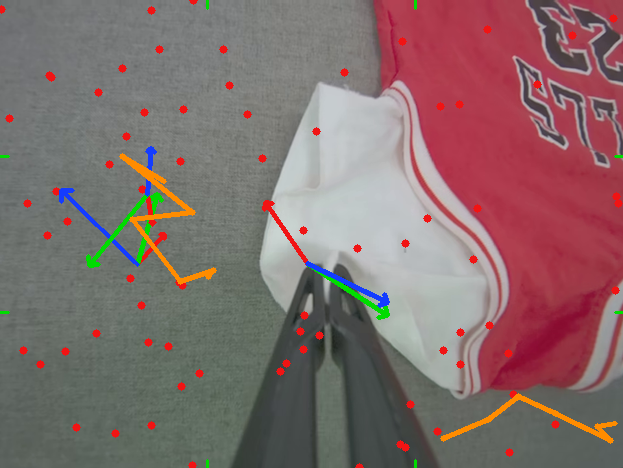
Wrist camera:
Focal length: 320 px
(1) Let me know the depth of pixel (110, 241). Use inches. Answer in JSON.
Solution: {"value_in": 5.4}
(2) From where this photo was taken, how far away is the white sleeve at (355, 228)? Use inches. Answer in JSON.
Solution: {"value_in": 5.4}
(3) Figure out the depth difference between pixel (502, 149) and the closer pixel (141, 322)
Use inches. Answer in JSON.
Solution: {"value_in": 1.5}
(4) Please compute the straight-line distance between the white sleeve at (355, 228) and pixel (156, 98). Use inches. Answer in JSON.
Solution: {"value_in": 4.4}
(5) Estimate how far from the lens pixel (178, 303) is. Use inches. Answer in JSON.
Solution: {"value_in": 5.4}
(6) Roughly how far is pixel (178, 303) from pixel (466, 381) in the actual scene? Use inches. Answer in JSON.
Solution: {"value_in": 5.0}
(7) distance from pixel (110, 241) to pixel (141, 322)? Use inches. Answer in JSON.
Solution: {"value_in": 1.4}
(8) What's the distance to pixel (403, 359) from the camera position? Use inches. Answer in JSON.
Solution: {"value_in": 5.8}
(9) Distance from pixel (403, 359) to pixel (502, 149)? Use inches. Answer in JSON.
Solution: {"value_in": 5.0}
